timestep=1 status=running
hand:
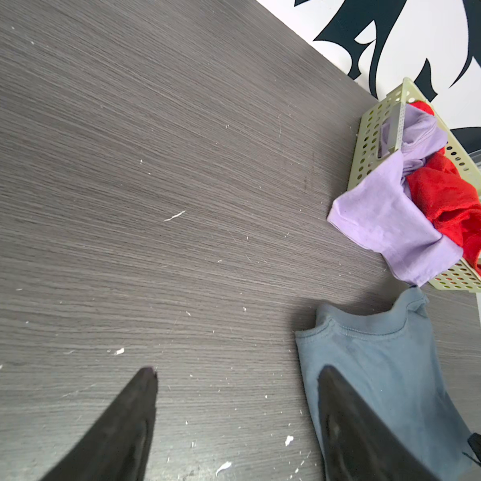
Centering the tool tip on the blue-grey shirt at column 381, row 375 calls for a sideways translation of 19 centimetres to the right.
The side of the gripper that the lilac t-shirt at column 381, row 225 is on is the right.
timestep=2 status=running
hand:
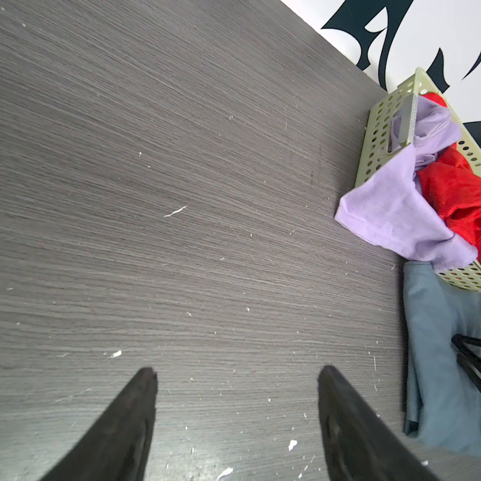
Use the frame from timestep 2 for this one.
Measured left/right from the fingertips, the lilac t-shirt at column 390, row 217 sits 21 centimetres to the right.
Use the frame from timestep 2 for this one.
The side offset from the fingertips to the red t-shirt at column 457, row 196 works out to 27 centimetres to the right.
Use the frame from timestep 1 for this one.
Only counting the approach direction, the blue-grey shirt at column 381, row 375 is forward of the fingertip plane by 17 centimetres.
